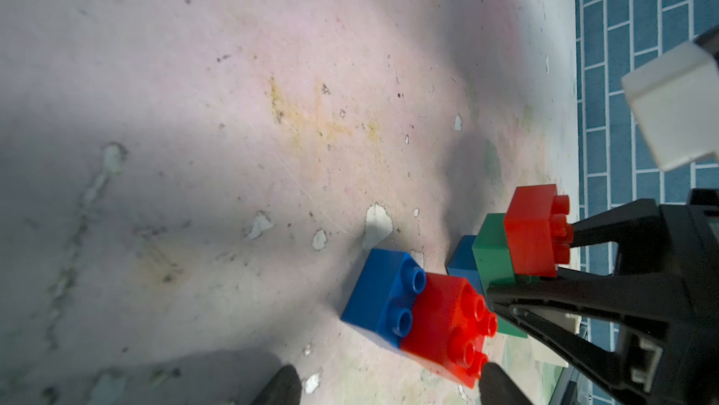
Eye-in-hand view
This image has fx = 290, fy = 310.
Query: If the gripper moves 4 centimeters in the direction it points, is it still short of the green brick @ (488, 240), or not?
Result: yes
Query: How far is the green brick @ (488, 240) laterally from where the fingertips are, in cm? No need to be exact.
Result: Approximately 5 centimeters to the right.
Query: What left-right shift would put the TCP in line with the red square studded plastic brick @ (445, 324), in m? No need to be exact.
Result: 0.02 meters to the right to line up with the red square studded plastic brick @ (445, 324).
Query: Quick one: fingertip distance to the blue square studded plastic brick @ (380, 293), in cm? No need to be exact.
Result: Around 2 centimeters to the blue square studded plastic brick @ (380, 293).
